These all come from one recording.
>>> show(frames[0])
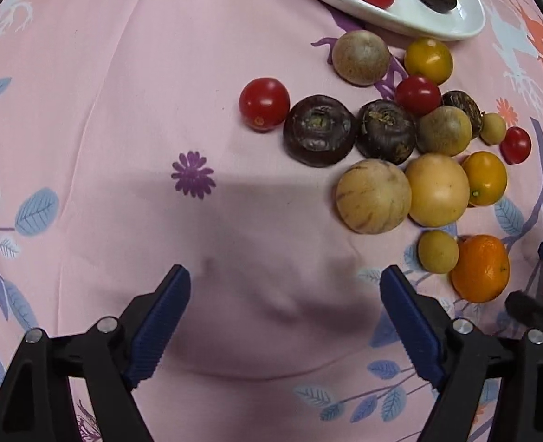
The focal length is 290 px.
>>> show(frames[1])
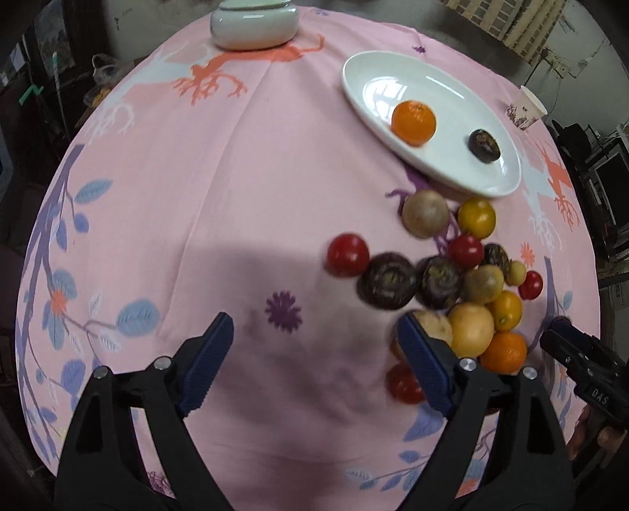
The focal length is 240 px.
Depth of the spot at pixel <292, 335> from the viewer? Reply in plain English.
15.2 cm.

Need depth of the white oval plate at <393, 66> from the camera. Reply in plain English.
25.7 cm from the camera.

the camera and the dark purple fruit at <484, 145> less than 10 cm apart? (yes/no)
No.

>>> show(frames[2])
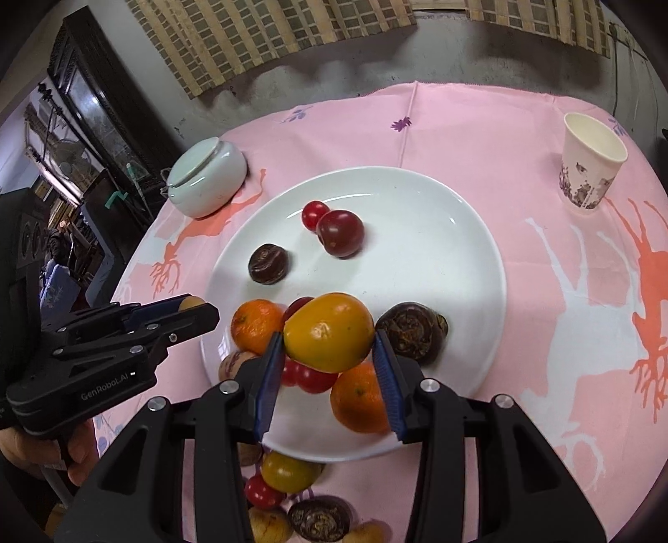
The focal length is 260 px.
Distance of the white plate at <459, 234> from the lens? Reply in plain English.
Estimated at 18.4 cm.

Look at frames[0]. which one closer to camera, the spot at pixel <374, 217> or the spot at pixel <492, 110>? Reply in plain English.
The spot at pixel <374, 217>, by the look of it.

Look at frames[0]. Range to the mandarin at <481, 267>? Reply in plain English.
13.8 cm from the camera.

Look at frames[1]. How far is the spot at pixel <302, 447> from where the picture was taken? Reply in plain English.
Depth: 12.6 cm.

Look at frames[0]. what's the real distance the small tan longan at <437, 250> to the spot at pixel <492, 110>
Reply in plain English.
Roughly 16.4 cm in a straight line.

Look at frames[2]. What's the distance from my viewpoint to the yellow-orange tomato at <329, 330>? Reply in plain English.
About 10.8 cm.

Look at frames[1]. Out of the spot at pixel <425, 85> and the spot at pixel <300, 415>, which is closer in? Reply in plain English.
Pretty sure it's the spot at pixel <300, 415>.

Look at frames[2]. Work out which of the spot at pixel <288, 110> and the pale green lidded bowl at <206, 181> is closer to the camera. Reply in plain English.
Pretty sure it's the pale green lidded bowl at <206, 181>.

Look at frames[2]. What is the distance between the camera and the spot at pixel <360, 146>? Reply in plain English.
Its depth is about 29.8 cm.

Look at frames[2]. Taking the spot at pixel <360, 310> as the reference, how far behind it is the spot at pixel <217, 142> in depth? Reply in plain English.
Estimated 20.4 cm.

